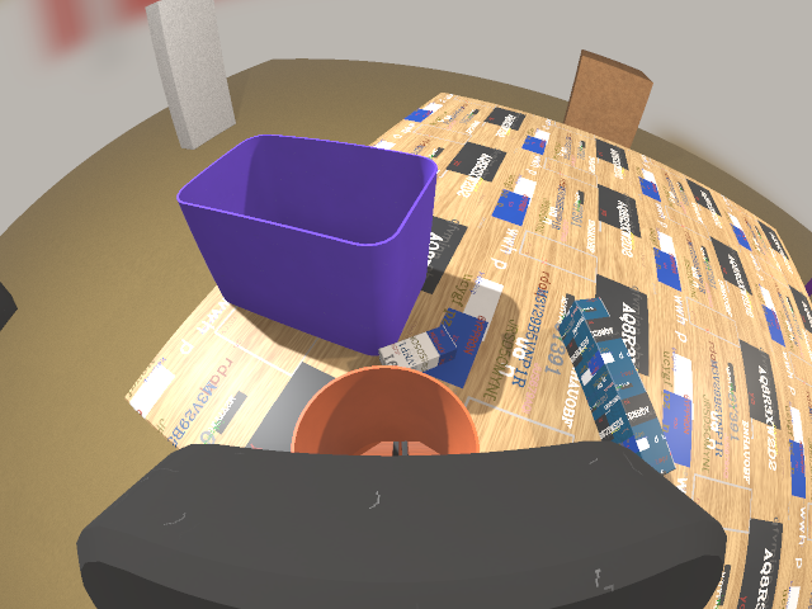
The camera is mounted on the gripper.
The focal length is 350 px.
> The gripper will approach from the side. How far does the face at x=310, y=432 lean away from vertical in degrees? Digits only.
1
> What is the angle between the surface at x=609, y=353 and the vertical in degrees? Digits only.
89
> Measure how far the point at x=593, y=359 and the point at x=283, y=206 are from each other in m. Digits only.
0.385
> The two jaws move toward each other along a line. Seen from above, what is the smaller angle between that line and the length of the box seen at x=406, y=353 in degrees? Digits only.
24
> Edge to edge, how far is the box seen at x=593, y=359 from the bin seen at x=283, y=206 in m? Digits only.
0.154
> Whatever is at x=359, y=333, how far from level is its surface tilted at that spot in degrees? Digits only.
90
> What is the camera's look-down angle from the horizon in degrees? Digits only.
52
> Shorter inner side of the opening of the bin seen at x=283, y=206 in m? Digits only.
0.129
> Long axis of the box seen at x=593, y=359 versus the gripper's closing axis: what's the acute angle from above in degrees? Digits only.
83
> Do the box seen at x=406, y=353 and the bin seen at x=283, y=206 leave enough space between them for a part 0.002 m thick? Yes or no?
Yes.
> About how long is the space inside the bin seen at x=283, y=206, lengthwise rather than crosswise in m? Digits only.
0.212
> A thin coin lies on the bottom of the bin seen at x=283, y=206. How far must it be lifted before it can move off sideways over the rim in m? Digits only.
0.135
